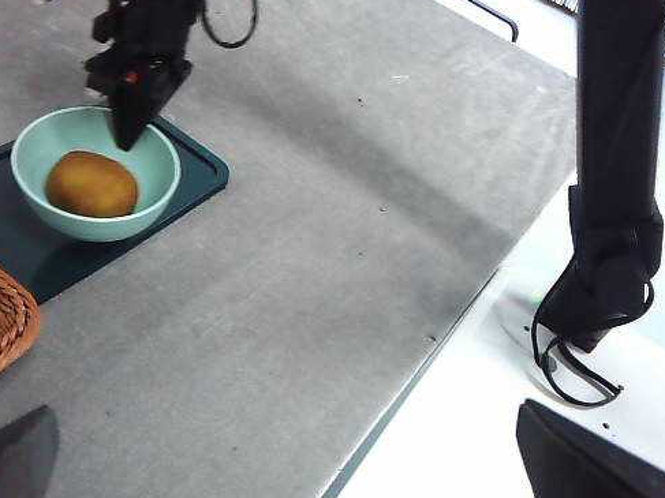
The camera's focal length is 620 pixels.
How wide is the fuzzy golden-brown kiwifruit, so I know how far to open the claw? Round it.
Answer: About 7 centimetres, judging by the image.
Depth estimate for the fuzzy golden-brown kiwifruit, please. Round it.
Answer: Depth: 51 centimetres.
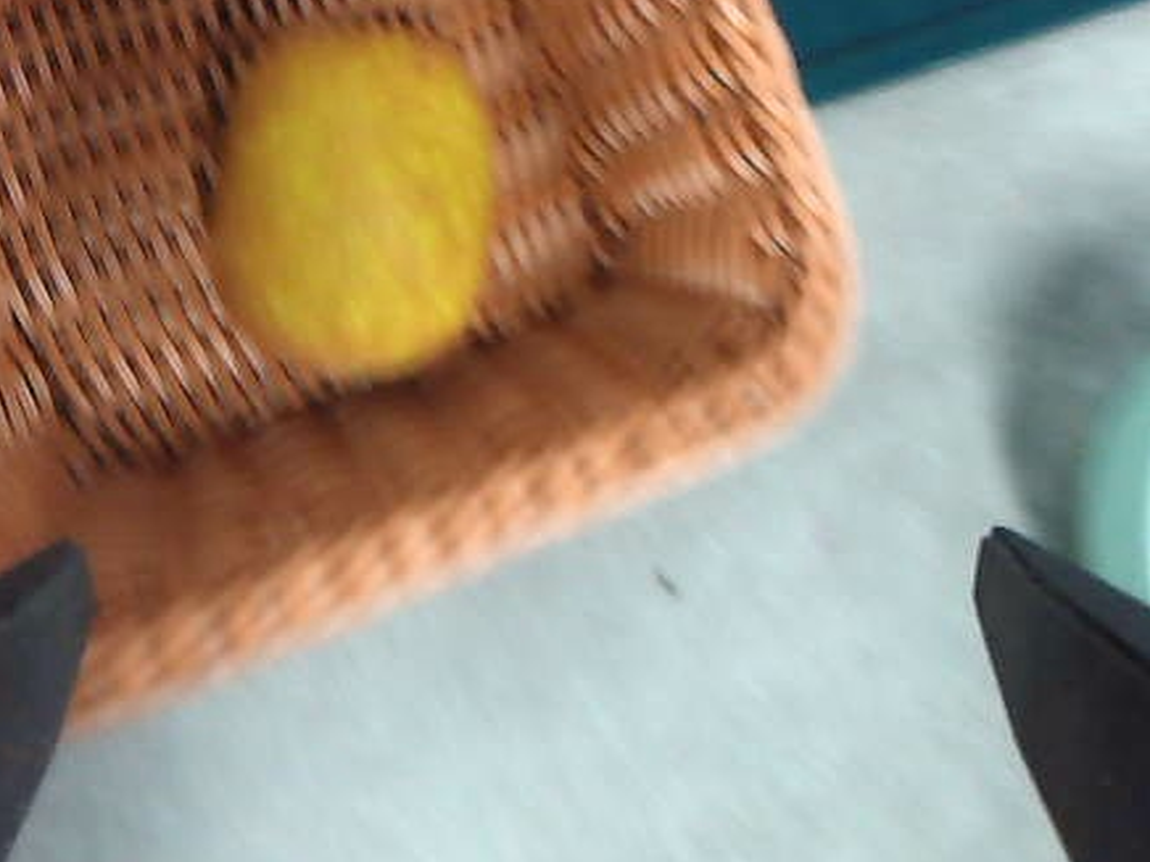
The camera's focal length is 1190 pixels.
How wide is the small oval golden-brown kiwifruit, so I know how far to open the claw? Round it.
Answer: About 6 centimetres, judging by the image.
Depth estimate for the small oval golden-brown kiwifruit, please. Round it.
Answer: Depth: 23 centimetres.
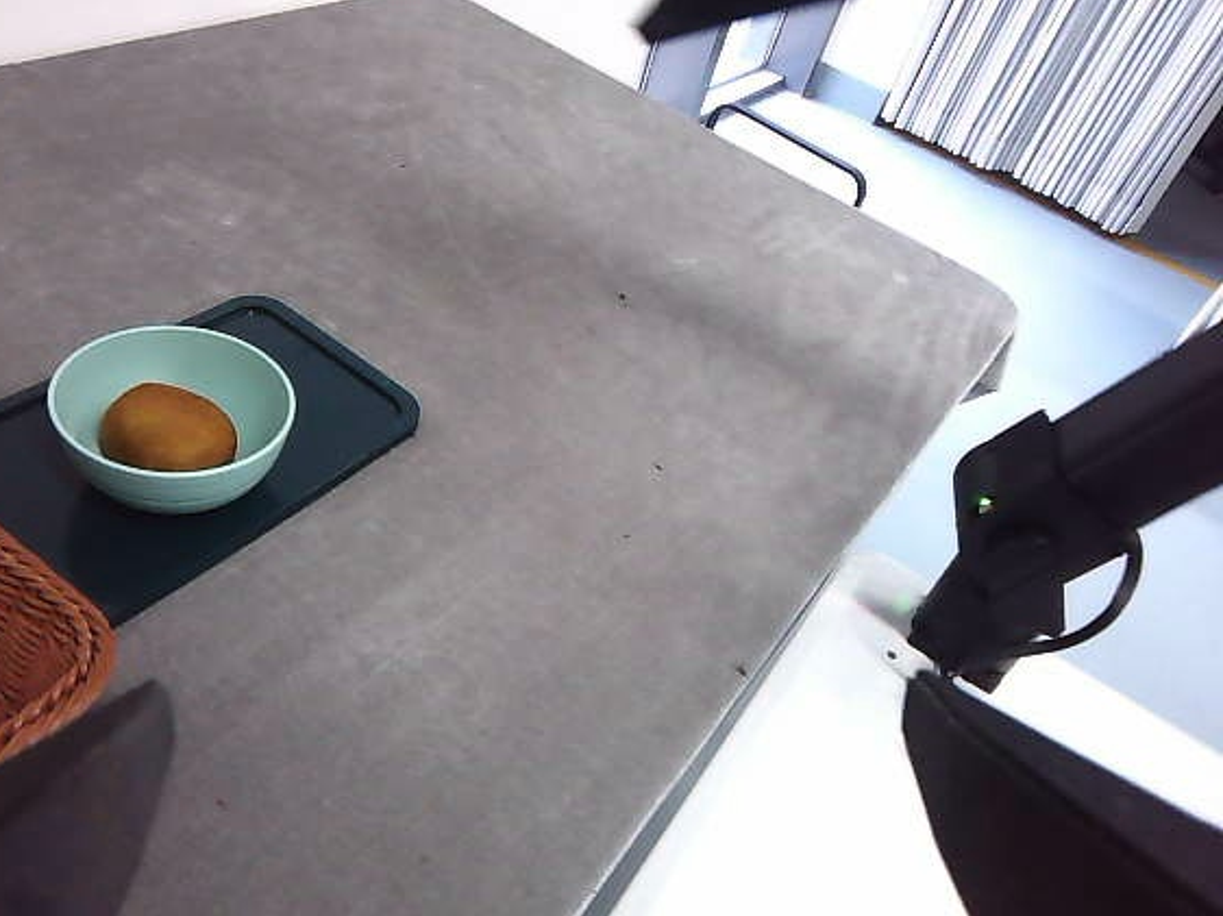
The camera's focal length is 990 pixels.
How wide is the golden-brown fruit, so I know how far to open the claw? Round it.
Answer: About 7 centimetres, judging by the image.
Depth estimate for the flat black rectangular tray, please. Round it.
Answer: Depth: 62 centimetres.
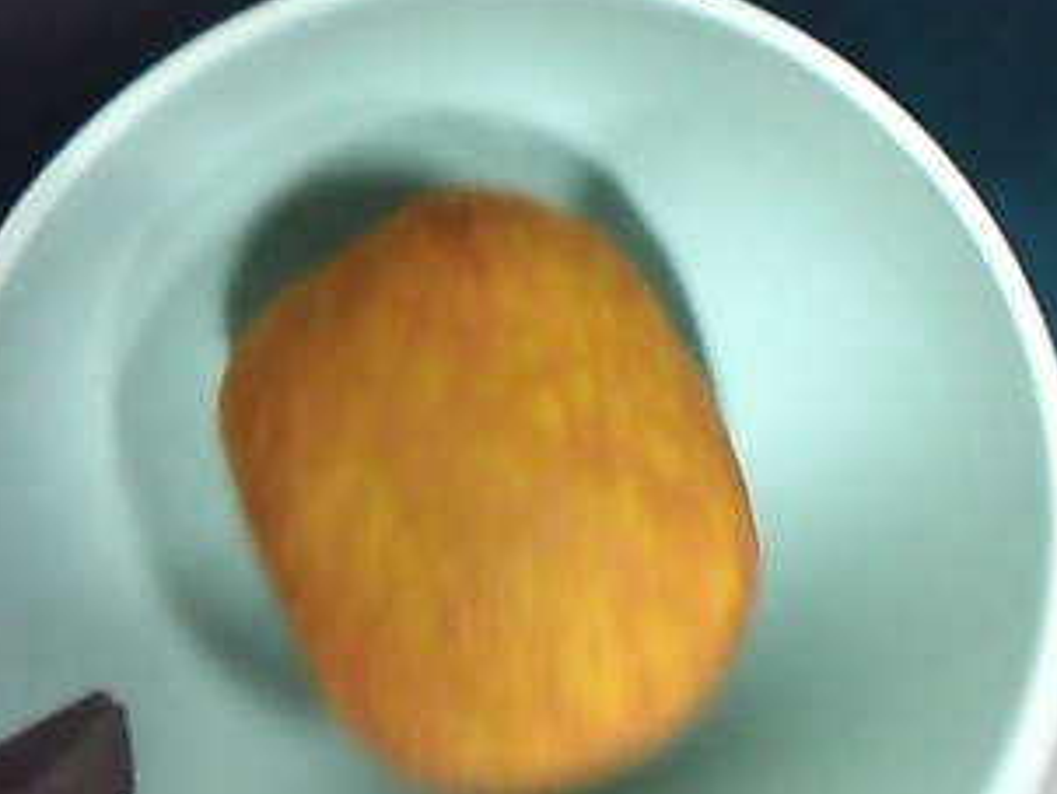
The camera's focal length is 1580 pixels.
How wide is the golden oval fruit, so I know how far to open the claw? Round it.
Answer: About 6 centimetres, judging by the image.
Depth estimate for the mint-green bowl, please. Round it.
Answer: Depth: 19 centimetres.
